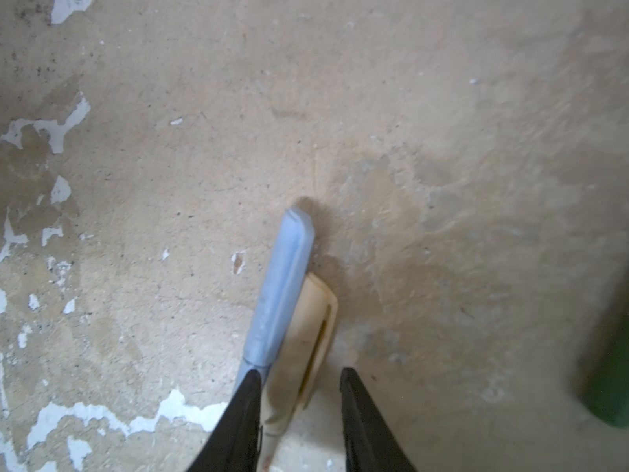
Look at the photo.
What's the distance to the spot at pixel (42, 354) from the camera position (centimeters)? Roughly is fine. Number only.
14
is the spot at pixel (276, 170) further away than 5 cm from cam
yes
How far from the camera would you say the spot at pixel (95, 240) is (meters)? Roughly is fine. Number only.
0.13
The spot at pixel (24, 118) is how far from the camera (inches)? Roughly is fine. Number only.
6
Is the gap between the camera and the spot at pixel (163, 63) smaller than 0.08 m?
no
